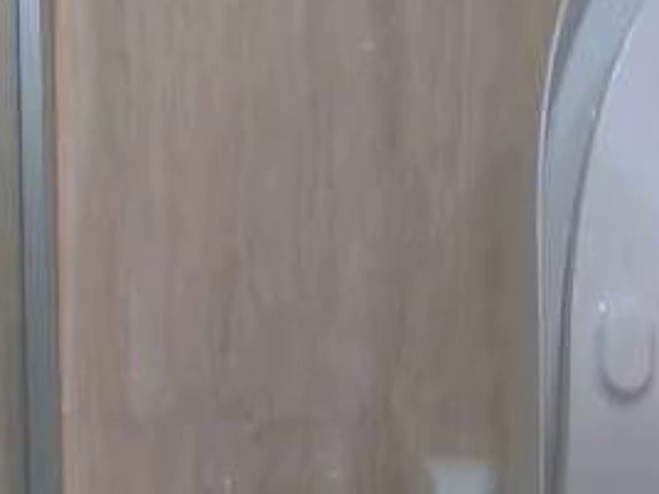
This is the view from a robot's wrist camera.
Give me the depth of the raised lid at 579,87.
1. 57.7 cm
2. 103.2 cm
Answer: 1
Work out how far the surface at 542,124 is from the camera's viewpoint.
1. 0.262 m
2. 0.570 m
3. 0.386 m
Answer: 2
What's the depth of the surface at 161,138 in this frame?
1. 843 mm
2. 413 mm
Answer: 1
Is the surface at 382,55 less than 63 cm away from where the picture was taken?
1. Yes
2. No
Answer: 2
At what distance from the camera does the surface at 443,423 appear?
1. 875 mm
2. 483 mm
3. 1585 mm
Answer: 1
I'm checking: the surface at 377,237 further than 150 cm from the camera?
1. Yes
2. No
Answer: 2
